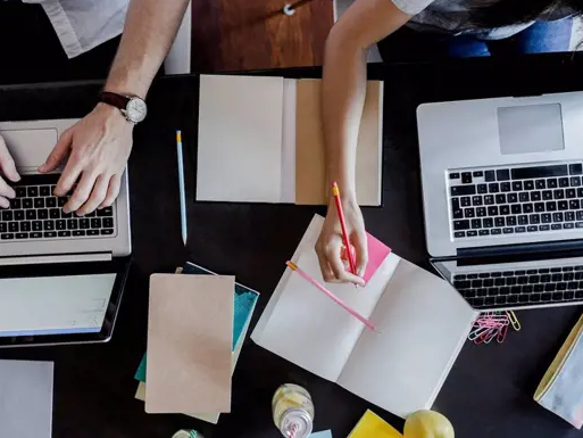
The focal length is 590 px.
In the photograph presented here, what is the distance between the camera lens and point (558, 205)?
915mm

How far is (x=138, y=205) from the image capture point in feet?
3.06

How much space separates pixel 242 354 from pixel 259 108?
1.27 feet

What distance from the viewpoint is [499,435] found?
0.94m

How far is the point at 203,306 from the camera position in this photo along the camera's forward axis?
0.89 metres

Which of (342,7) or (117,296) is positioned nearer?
(117,296)

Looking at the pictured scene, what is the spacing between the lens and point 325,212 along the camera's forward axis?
940 mm

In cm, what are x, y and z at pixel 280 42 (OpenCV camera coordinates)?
(-3, -46, 155)

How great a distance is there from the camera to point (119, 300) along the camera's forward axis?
814mm

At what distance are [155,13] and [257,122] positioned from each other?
226 millimetres

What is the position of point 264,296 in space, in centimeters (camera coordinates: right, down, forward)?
(-4, 12, 94)

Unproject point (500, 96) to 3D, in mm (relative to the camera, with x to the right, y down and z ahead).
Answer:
(325, -191, 936)

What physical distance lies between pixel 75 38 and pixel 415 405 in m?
0.85

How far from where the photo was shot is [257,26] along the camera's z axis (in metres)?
1.54

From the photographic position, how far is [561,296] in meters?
0.85

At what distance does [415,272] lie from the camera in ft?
3.07

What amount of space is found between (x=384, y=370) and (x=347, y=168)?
32 centimetres

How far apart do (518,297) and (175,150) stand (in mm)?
551

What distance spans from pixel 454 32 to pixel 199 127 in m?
0.48
